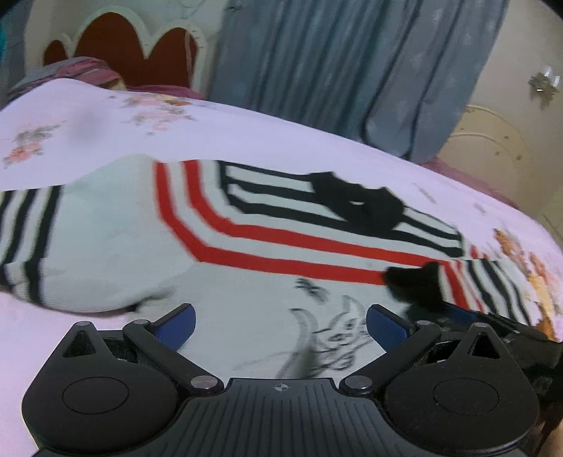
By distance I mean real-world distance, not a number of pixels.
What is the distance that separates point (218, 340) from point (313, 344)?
0.072 metres

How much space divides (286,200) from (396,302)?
6.44 inches

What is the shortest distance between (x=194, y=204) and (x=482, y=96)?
6.711ft

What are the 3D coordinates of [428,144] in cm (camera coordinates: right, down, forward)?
(94.8, -64.3, 145.7)

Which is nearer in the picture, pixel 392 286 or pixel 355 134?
pixel 392 286

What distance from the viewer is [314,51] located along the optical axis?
117.9cm

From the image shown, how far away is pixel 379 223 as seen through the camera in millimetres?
327

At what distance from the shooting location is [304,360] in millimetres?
179

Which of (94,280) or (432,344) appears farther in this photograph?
(94,280)

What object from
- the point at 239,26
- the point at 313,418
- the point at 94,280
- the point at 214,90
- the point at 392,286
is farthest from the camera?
the point at 214,90

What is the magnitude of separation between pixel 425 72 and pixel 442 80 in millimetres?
132

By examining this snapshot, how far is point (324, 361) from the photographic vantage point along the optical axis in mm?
182

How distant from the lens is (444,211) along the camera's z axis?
17.23 inches

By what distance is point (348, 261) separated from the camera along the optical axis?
26.6 centimetres

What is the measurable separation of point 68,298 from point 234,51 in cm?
151.4

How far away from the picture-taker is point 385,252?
29.2 centimetres

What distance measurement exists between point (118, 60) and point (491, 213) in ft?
6.543

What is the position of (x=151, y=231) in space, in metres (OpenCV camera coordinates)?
(-0.113, -0.010, 0.208)

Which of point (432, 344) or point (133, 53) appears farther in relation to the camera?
point (133, 53)

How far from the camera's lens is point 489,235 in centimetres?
44.4

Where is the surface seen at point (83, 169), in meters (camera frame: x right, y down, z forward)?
(-0.248, -0.091, 0.249)

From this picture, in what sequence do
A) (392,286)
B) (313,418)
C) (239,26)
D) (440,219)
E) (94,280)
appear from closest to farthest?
(313,418) < (94,280) < (392,286) < (440,219) < (239,26)

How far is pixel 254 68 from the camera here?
1237mm
